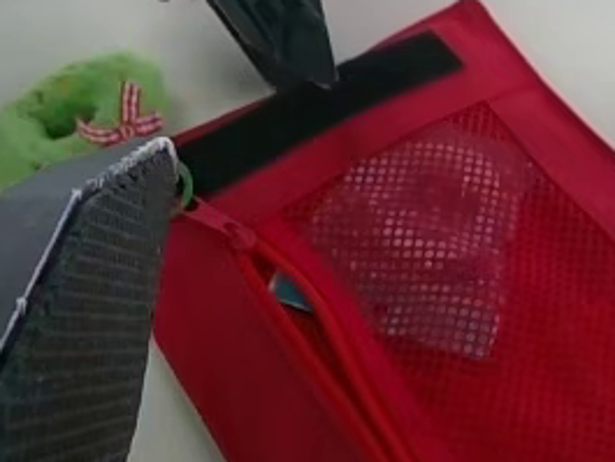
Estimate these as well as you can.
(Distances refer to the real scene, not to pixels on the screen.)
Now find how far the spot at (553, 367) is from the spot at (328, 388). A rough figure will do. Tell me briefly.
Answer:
Roughly 8cm in a straight line.
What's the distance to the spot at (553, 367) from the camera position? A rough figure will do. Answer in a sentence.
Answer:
It's roughly 30cm from the lens.
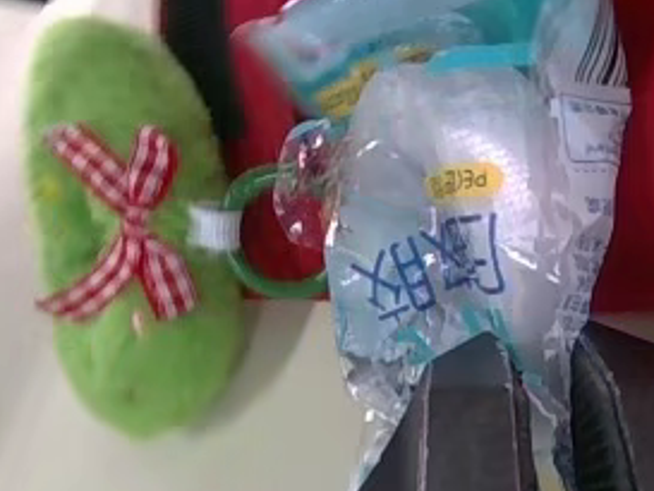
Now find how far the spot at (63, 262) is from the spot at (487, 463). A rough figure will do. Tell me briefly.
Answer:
Roughly 14cm in a straight line.
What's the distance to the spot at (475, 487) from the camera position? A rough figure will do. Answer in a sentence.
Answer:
It's roughly 7cm from the lens.
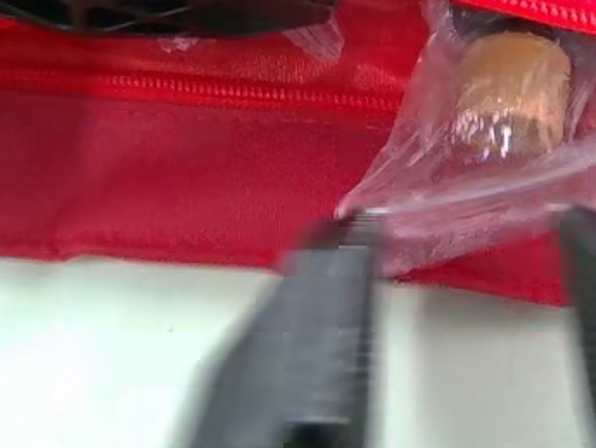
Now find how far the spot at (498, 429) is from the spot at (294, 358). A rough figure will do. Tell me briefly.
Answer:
Roughly 6cm in a straight line.
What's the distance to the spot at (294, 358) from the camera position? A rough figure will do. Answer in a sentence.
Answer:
It's roughly 7cm from the lens.
